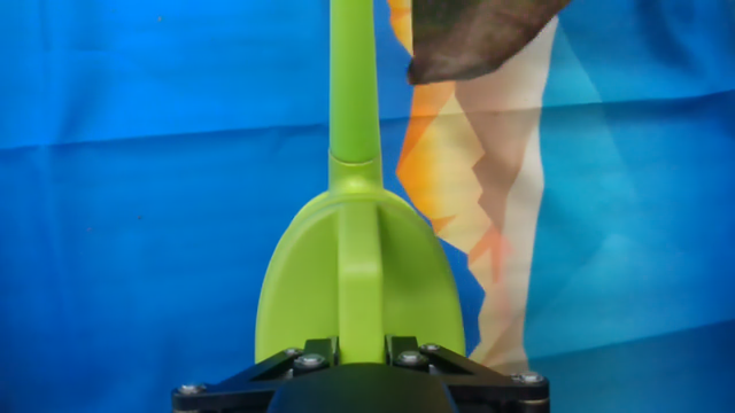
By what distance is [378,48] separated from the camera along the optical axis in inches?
17.57

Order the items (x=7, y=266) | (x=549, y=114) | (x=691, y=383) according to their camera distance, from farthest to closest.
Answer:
(x=691, y=383), (x=549, y=114), (x=7, y=266)

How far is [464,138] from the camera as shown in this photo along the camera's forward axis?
0.461 meters

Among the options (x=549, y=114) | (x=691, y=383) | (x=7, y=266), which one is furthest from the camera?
(x=691, y=383)

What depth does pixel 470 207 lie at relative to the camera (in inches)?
18.32

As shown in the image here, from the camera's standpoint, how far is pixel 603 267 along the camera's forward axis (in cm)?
48.5

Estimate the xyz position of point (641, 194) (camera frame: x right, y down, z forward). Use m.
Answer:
(0.253, -0.007, 0.487)

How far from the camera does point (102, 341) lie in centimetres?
42.3

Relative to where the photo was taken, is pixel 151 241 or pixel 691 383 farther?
pixel 691 383

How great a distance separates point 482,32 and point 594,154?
359mm

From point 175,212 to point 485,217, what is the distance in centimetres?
26.7

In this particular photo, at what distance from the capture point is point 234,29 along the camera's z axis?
431mm

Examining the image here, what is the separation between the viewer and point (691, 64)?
19.11 inches

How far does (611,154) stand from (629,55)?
0.091 meters

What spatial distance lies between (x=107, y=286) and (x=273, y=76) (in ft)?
0.718

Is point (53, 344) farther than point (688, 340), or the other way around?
point (688, 340)

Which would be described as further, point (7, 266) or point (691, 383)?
point (691, 383)

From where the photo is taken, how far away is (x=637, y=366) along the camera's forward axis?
0.494 m

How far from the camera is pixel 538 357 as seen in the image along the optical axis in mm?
480

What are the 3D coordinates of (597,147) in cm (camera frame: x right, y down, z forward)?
(20.8, -5.0, 47.8)

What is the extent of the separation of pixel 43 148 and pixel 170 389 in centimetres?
21.9

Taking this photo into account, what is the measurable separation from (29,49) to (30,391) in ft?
0.891

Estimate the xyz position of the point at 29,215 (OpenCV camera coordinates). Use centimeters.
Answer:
(-26.9, 1.0, 41.1)
